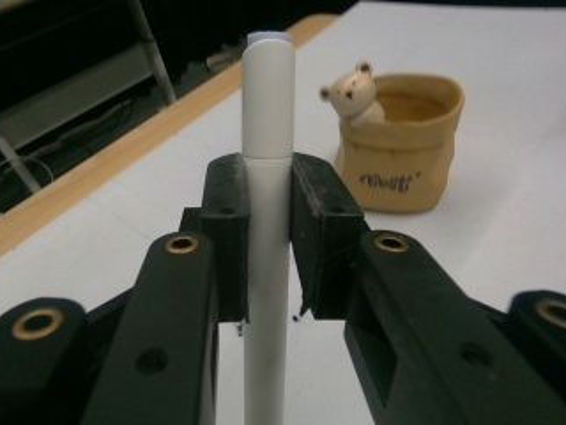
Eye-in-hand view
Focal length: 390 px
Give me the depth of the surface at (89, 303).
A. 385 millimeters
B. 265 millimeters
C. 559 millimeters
B.
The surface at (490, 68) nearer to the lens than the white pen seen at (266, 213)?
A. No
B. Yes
A.
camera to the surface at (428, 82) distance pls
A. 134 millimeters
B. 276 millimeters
B.
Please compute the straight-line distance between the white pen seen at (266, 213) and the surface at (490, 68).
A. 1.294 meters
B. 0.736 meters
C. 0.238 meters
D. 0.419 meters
D.
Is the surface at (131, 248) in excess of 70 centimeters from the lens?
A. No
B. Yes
A.
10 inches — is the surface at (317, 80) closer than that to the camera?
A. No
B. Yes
A.
